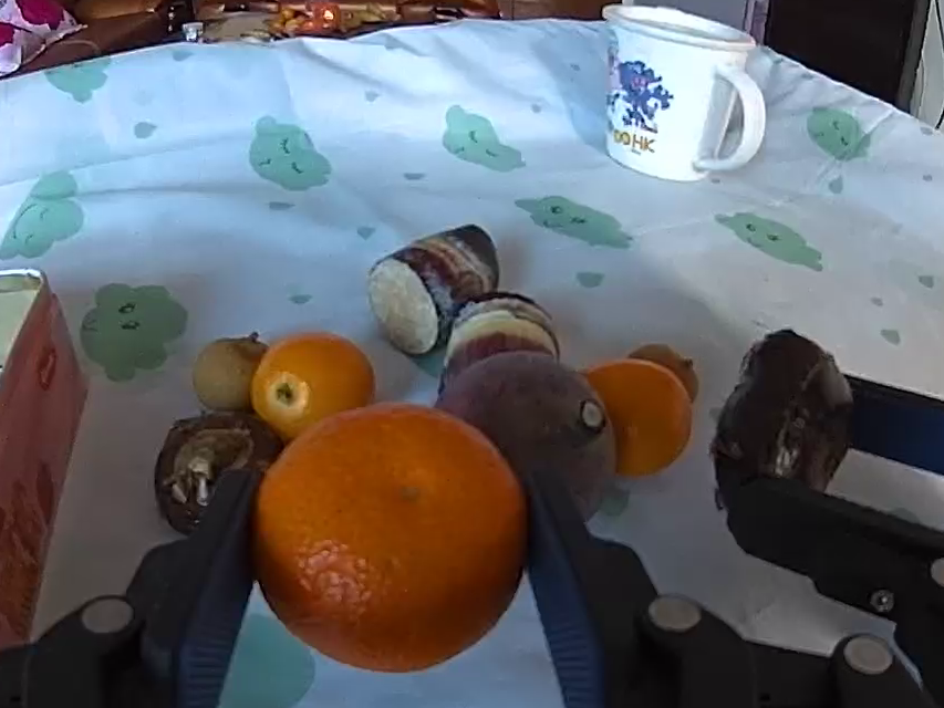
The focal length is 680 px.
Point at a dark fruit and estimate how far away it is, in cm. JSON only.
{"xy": [541, 414], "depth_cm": 15.7}
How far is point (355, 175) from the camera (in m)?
0.377
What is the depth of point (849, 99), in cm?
41.3
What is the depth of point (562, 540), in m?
0.094
